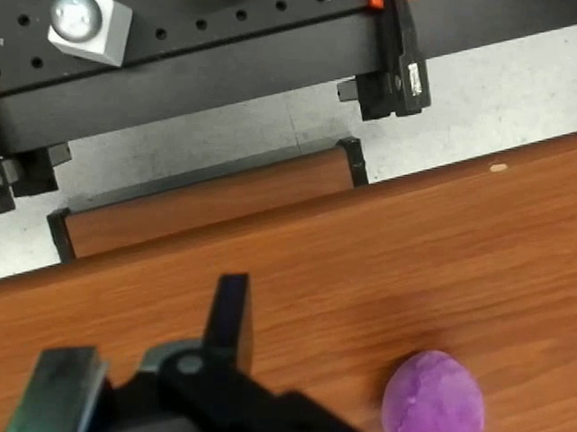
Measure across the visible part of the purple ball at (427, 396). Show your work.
Real size ≈ 6.5 cm
Edges: (382, 401), (482, 392)
Apparent size = √((482 − 382)² + (401 − 392)²) = 100 px
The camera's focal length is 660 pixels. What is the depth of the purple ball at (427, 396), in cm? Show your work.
Distance from the camera = focal length × real size ÷ apparent size = 660 × 6.5 ÷ 100 = 42.9 cm
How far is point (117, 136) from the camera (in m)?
1.109
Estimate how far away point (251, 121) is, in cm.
113.8
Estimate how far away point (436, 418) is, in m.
0.407
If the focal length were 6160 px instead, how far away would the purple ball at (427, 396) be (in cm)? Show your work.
Distance from the camera = focal length × real size ÷ apparent size = 6160 × 6.5 ÷ 100 = 400.4 cm
